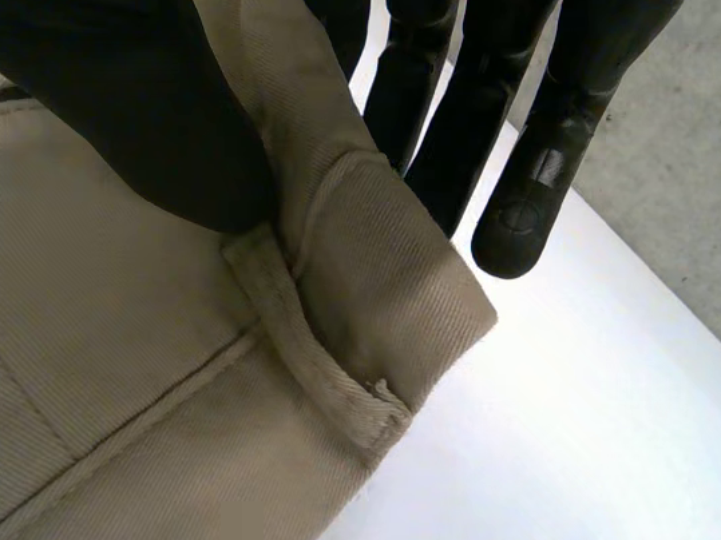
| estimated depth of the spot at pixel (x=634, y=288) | 556 millimeters |
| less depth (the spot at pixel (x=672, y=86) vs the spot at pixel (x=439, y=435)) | The spot at pixel (x=439, y=435) |
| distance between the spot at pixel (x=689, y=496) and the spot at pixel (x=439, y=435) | 239 millimeters |
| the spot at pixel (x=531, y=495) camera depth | 401 millimeters |
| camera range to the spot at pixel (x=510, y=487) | 395 millimeters |
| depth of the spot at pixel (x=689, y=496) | 445 millimeters |
